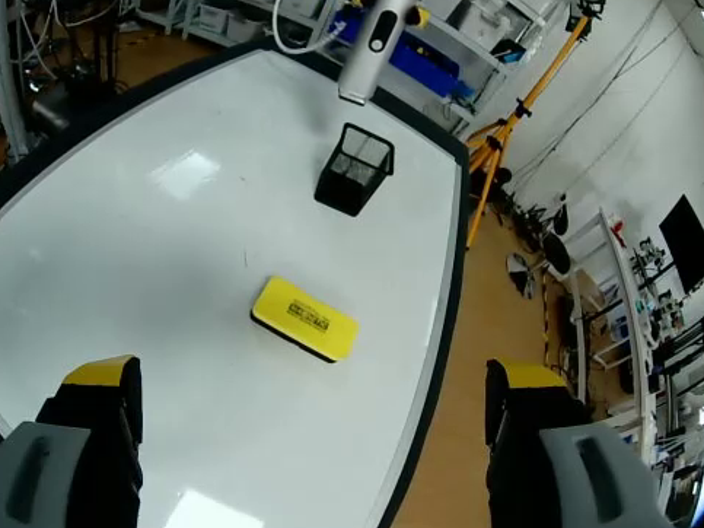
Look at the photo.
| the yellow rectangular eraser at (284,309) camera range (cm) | 30.5 |
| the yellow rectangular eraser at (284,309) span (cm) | 10.9 |
